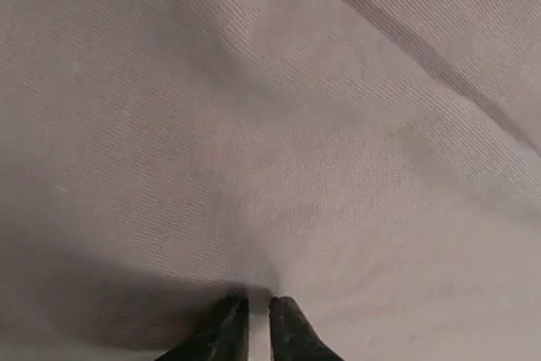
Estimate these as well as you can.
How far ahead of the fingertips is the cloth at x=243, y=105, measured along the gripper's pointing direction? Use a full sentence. Counting only the direction the gripper points, the cloth at x=243, y=105 is ahead of the jaw tips by 1.6 centimeters.
